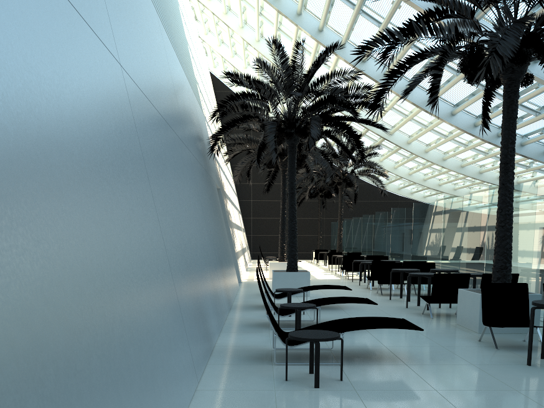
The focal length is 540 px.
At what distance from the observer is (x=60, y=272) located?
2570mm

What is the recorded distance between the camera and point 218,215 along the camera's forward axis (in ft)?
48.9

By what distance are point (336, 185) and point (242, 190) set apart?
12.0 metres

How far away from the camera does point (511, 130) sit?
9415 millimetres

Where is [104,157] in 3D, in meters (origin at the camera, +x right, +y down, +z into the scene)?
(-1.21, -0.33, 4.03)

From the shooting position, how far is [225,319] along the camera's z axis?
32.4 ft

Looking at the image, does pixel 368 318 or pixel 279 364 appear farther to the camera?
pixel 368 318

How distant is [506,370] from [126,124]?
4.97m

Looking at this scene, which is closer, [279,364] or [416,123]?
[279,364]

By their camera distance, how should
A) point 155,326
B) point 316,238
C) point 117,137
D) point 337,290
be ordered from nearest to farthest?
point 155,326
point 117,137
point 337,290
point 316,238

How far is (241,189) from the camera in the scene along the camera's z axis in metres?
39.7

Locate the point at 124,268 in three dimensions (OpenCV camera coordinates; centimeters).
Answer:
(-103, 44, 376)

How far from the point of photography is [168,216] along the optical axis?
631 cm

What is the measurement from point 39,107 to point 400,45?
7.76 meters

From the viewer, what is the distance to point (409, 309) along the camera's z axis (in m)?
11.7

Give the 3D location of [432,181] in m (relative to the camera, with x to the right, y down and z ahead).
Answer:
(9.54, -1.28, 33.39)

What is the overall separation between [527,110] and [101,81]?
662 inches

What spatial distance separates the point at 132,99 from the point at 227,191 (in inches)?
729

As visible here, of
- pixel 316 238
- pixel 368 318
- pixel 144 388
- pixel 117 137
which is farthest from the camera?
pixel 316 238

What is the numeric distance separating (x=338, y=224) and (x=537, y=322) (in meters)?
19.6

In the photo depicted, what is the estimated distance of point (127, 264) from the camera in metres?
3.88

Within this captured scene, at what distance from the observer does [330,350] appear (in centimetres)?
725

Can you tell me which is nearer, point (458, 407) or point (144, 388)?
point (144, 388)
